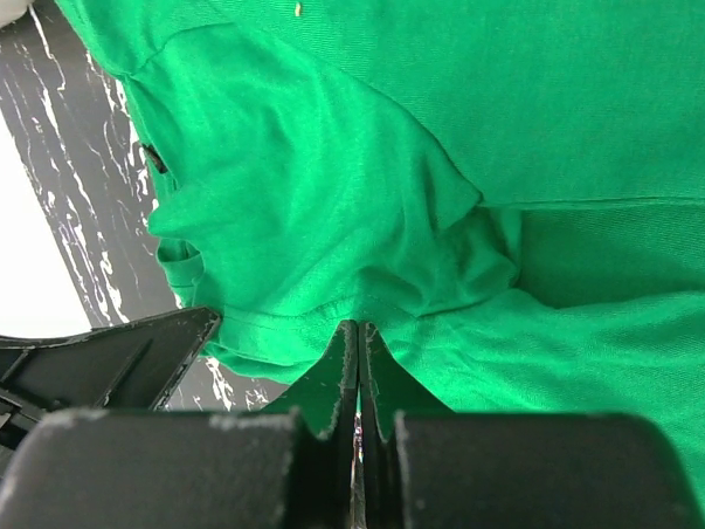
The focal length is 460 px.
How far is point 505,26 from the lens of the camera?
4.62 inches

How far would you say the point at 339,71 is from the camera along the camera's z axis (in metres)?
0.148

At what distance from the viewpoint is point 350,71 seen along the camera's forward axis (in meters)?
0.144

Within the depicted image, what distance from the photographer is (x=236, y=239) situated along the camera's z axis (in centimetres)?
22.4

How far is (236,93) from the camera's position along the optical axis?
0.622ft

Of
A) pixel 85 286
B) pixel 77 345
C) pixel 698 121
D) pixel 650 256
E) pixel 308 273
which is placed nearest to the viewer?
pixel 698 121

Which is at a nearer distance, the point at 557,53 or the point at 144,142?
the point at 557,53

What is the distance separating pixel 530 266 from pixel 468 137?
4.6 centimetres

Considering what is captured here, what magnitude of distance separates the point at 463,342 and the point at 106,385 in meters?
0.165

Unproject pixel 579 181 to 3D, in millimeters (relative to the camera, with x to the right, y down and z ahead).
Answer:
(61, -22, 121)

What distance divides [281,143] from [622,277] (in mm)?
137

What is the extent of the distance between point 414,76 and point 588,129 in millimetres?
50

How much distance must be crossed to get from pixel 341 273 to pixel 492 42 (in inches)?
3.65

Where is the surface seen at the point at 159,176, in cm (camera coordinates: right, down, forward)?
(-11.2, -5.1, 26.9)

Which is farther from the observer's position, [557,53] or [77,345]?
[77,345]

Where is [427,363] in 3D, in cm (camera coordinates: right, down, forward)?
(3.1, 4.0, 18.6)

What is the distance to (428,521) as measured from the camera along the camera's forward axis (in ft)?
0.096

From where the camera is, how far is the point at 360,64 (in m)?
0.140

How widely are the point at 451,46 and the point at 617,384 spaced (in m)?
0.113

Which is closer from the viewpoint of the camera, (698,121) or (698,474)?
(698,121)

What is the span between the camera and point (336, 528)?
0.066 metres

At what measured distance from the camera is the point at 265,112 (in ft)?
0.618

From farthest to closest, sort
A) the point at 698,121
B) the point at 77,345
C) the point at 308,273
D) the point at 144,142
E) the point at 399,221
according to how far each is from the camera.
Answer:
the point at 144,142, the point at 77,345, the point at 308,273, the point at 399,221, the point at 698,121
